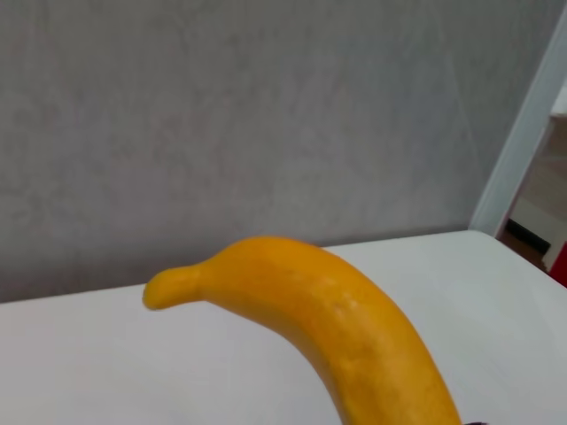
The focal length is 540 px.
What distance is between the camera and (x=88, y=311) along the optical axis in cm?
50.0

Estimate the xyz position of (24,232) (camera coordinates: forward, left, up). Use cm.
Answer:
(51.5, 23.9, -1.7)

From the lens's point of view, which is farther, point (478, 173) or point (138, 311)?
point (478, 173)

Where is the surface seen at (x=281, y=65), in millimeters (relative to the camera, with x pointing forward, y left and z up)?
(537, -4, 148)

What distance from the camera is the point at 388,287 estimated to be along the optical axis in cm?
64.3

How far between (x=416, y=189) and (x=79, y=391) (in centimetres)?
49.1

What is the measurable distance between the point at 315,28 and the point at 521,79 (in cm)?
32.2

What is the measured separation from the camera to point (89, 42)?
45.1cm

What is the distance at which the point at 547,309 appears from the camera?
673 mm

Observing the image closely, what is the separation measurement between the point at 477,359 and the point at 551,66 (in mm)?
391

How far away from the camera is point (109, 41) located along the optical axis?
0.457 metres

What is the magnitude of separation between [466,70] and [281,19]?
0.261 meters

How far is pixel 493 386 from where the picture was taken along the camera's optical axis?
0.523 meters

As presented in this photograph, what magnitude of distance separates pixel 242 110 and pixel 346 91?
121 millimetres

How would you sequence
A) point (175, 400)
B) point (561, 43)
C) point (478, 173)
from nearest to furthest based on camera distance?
1. point (175, 400)
2. point (561, 43)
3. point (478, 173)

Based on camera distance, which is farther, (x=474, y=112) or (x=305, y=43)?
(x=474, y=112)

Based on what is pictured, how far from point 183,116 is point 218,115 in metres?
0.035

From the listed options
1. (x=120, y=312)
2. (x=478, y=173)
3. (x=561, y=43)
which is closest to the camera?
(x=120, y=312)

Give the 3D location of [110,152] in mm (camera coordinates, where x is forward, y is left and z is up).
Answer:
(511, 157, 59)

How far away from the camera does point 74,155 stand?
496 mm

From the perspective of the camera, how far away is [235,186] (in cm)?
59.4

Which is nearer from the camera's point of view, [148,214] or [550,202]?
[148,214]

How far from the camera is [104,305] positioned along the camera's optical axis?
20.06 inches
